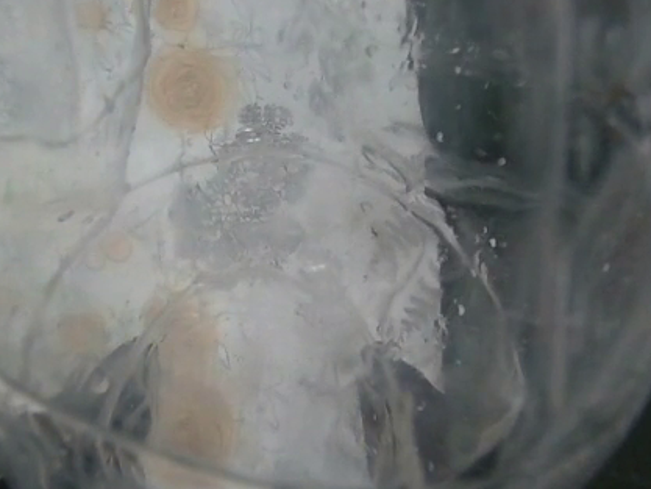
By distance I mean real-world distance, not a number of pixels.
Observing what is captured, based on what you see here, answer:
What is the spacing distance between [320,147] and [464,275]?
0.275 ft

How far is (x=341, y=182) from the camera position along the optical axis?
272 millimetres

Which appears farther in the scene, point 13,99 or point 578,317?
point 578,317

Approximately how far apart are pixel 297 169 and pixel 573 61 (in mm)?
151

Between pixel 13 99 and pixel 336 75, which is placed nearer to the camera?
pixel 13 99

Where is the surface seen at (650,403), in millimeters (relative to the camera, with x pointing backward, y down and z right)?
(-293, 74, 149)

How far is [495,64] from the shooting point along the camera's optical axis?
0.30 m

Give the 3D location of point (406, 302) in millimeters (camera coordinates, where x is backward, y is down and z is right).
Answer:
(-263, 25, 34)

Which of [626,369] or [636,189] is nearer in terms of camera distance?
[626,369]

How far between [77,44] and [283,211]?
118 mm

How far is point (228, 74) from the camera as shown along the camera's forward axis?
0.27 metres

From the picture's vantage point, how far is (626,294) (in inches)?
11.33

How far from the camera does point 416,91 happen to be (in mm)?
293

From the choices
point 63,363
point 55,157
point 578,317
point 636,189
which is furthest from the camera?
point 636,189

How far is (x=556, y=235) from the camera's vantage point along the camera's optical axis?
11.26 inches

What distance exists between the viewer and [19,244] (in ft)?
0.78

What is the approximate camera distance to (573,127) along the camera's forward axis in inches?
12.01

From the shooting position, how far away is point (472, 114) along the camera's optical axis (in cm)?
29.5

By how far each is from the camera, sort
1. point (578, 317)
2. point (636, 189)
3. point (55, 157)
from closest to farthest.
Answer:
point (55, 157), point (578, 317), point (636, 189)

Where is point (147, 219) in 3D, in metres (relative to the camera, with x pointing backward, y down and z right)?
(-0.251, -0.010, -0.075)

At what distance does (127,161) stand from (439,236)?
0.14m

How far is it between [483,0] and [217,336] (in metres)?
0.21

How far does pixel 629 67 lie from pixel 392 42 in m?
0.12
